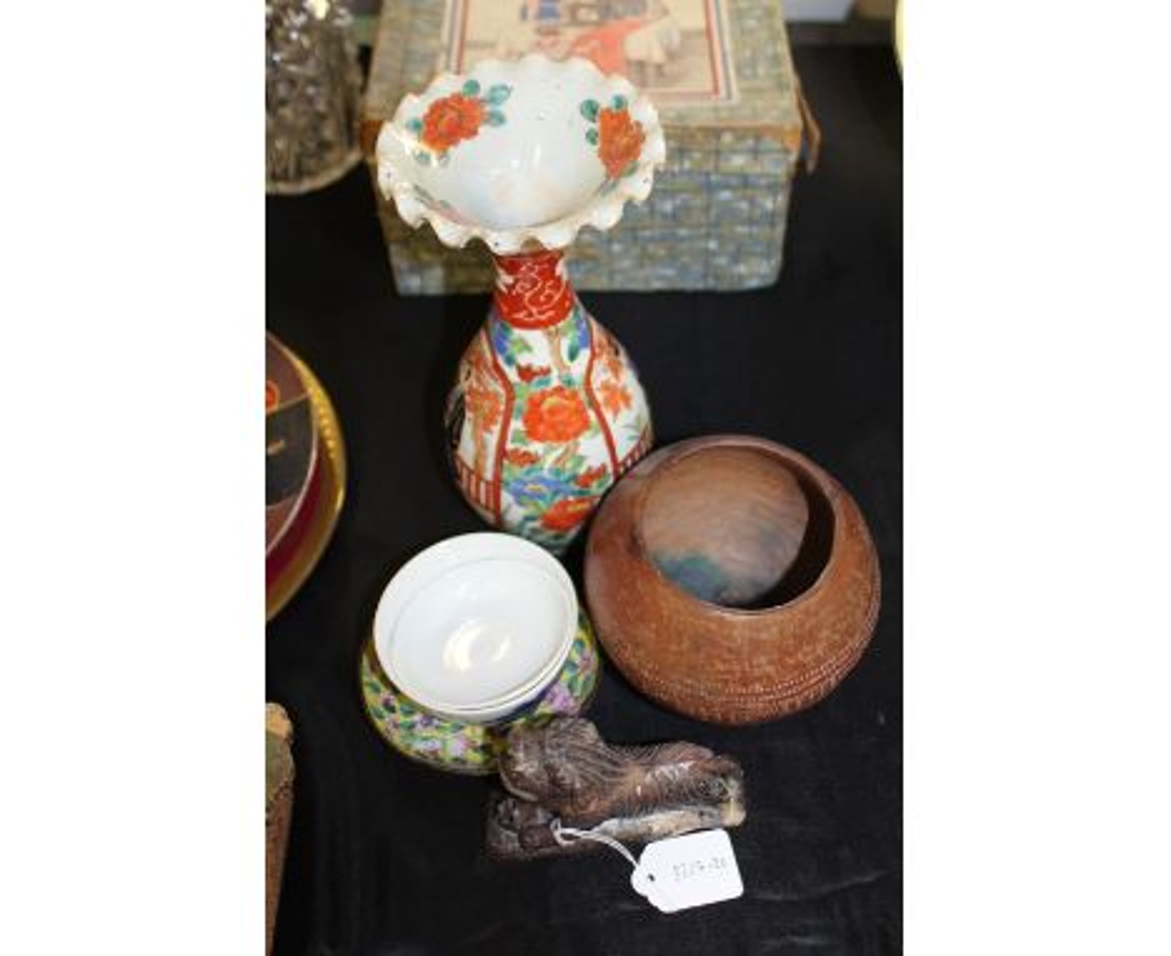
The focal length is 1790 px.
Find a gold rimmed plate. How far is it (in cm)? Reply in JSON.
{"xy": [321, 499], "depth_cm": 95.1}
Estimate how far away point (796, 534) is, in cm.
86.2
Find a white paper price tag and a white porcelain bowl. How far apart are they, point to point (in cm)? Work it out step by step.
White paper price tag: at (689, 872), depth ≈ 82.3 cm
White porcelain bowl: at (476, 626), depth ≈ 84.0 cm
Offset in the image plane ≈ 14.9 cm
Depth offset = 84.0 − 82.3 = 1.7 cm
Distance = √(offset in the image plane² + depth offset²) = √(14.9² + 1.7²) = 15.0 cm
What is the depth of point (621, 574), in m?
0.786
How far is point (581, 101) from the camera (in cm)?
80.1
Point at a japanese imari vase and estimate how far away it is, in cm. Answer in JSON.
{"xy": [534, 326], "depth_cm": 80.7}
